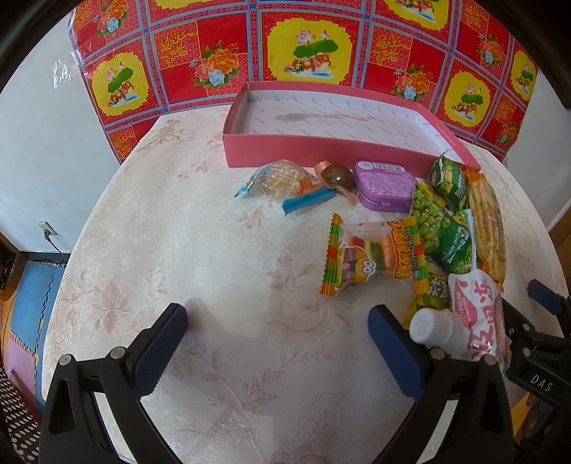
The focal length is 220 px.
Question: How far away from the viewer does the spot at pixel (x=298, y=314) sit (meters)?
Answer: 0.112 m

Question: does the spot at pixel (x=189, y=419) exceed 0.04 m in distance from the camera
Answer yes or no.
Answer: yes

Question: At what distance from the camera does the spot at pixel (x=360, y=126) appear (meters)?
Answer: 0.229 m

Question: which is nearer, the spot at pixel (x=278, y=175) or the spot at pixel (x=184, y=89)
Answer: the spot at pixel (x=278, y=175)

Question: Range to the spot at pixel (x=232, y=370) (meters)?
Answer: 0.096 m

Question: Determine whether the spot at pixel (x=289, y=253) is positioned at a distance of less than 0.1 m from the camera. Answer yes or no.
Answer: no

Question: Give an estimate of the distance between the spot at pixel (x=278, y=175) and the spot at pixel (x=232, y=370). Use meters.
Answer: 0.127 m

